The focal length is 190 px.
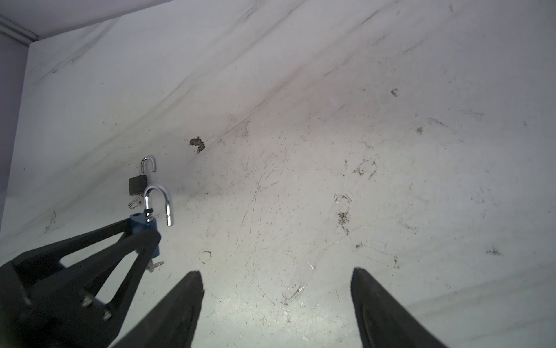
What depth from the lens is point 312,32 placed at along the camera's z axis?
29.8cm

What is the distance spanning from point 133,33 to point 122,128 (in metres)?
0.190

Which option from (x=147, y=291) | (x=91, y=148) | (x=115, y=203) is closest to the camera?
(x=147, y=291)

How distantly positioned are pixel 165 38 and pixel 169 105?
13.2 cm

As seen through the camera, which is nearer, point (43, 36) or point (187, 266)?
point (187, 266)

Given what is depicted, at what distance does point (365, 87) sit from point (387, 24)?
0.088 metres

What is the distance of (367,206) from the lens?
251 millimetres

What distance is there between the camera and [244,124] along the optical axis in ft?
1.020

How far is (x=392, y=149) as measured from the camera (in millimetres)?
251

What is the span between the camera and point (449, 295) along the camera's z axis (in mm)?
219

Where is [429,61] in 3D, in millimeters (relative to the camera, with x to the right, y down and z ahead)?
(199, -128, 251)

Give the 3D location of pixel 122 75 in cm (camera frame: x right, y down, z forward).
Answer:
(-31.0, -17.7, 39.8)

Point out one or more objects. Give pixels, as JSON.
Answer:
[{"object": "dangling key", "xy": [156, 264]}]

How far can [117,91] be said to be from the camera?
1.302 feet

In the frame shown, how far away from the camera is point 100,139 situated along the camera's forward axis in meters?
0.395

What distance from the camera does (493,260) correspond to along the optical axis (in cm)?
21.2

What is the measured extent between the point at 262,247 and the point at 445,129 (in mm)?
275

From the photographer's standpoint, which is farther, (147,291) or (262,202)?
(147,291)
